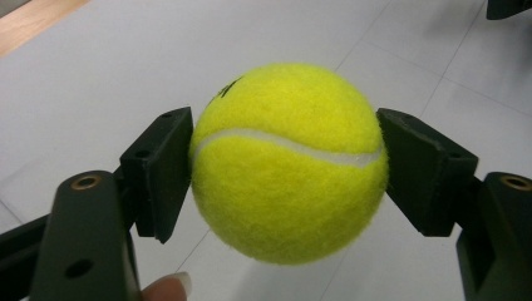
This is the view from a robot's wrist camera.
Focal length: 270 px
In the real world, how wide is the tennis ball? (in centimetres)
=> 6.5 centimetres
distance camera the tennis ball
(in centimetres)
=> 7.6 centimetres
